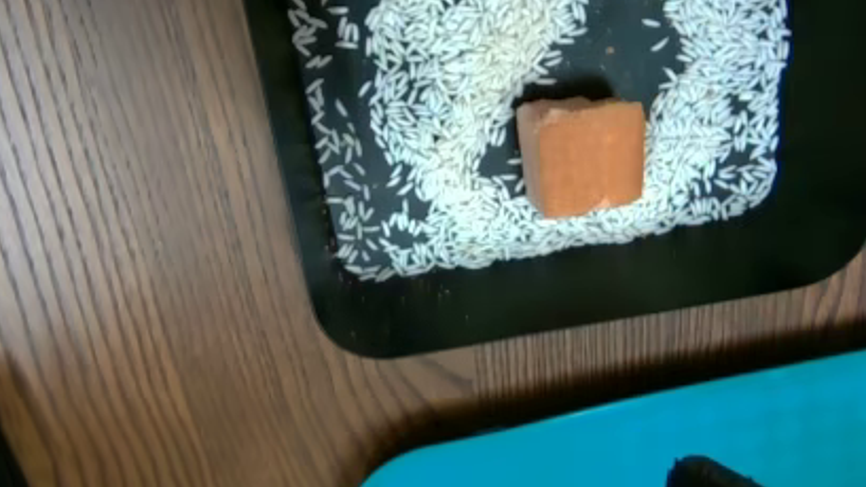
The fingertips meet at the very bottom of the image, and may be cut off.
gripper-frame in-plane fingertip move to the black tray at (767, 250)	right 6.5 inches, down 1.9 inches
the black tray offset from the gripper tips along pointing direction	6.4 inches
